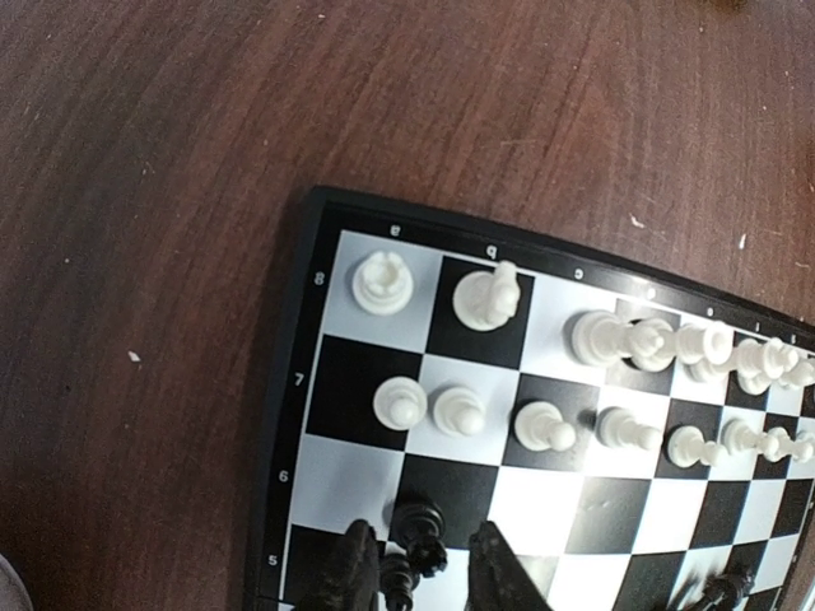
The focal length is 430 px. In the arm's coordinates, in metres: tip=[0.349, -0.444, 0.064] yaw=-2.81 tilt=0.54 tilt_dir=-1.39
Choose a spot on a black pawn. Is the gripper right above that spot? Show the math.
Black pawn: pixel (417, 525)
Where the gripper would land: (414, 499)
Gap right in the picture ≈ 0.001 m
Gap up in the picture ≈ -0.007 m
Picture right, in the arm's axes = (cos(yaw), sin(yaw)) = (cos(-2.81), sin(-2.81)) = (-0.946, -0.326)
Picture up, in the arm's axes = (-sin(yaw), cos(yaw)) = (0.326, -0.946)
Move = gap right · picture right + gap up · picture up = 0.001 · (-0.946, -0.326) + (-0.007) · (0.326, -0.946) = (-0.003, 0.006) m
Goal = tip + move = (0.349, -0.444) + (-0.003, 0.006) = (0.346, -0.438) m
Length of the move = √((-0.003)² + 0.006²) = 0.007 m
Lined up (within 0.02 m)? 0.007 < 0.02, so yes
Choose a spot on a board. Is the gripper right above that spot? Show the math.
Board: pixel (627, 525)
Where the gripper would land: (414, 499)
Gap right in the picture ≈ 0.081 m
Gap up in the picture ≈ -0.019 m
Picture right, in the arm's axes = (cos(yaw), sin(yaw)) = (cos(-2.81), sin(-2.81)) = (-0.946, -0.326)
Picture up, in the arm's axes = (-sin(yaw), cos(yaw)) = (0.326, -0.946)
Move = gap right · picture right + gap up · picture up = 0.081 · (-0.946, -0.326) + (-0.019) · (0.326, -0.946) = (-0.083, -0.008) m
Goal = tip + move = (0.349, -0.444) + (-0.083, -0.008) = (0.266, -0.452) m
Length of the move = √((-0.083)² + (-0.008)²) = 0.083 m
Lined up (within 0.02 m)? 0.083 ≥ 0.02, so no
